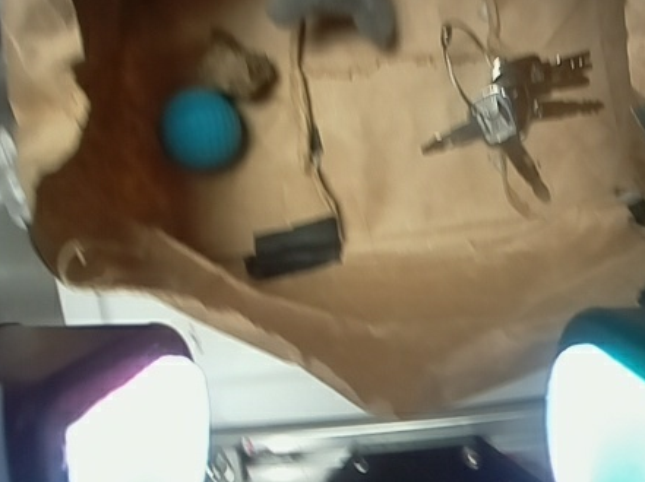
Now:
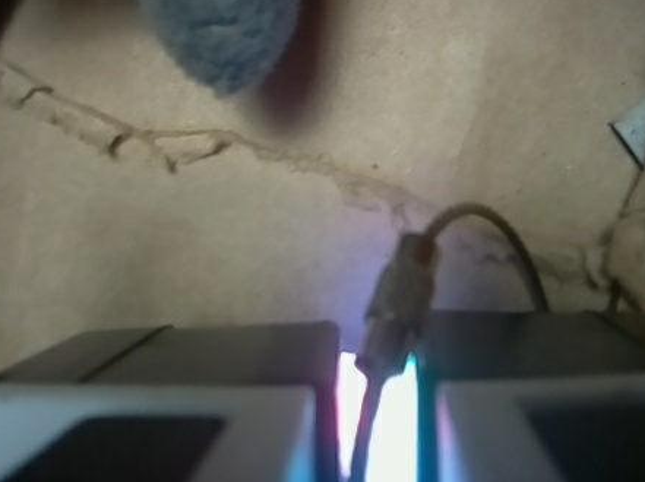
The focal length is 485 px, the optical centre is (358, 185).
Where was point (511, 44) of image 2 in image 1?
[442, 6]
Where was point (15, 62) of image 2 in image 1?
[310, 66]
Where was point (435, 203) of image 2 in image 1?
[439, 55]
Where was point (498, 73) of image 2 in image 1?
[442, 15]
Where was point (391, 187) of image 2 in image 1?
[426, 56]
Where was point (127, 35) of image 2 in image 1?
[339, 46]
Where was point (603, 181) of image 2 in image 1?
[480, 30]
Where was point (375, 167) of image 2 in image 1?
[420, 52]
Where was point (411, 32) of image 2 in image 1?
[415, 14]
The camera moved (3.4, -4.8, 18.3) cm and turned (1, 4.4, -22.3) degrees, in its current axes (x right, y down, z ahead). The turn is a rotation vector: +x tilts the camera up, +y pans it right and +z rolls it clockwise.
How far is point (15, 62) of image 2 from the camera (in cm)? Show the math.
Same point in image 1: (310, 66)
Lens distortion: too large to triangulate
Depth by eye ≈ 7.2 cm
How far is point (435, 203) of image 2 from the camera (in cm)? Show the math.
Same point in image 1: (439, 55)
Lens distortion: small
Without the rotation = (439, 55) rotated by (-1, -4.4, 22.3) degrees = (443, 98)
Parallax in y = 98 - 203 = -105 px
Pixels from centre = 98 - 185 = -87 px
Depth = (focal length · move down - pixels from centre · move ahead) / parallax = (485 · (-4.8) - (-87) · 18.3) / (-105) = (-2328 - (-1592.1)) / (-105) = -735.9 / (-105) = 7.0 cm
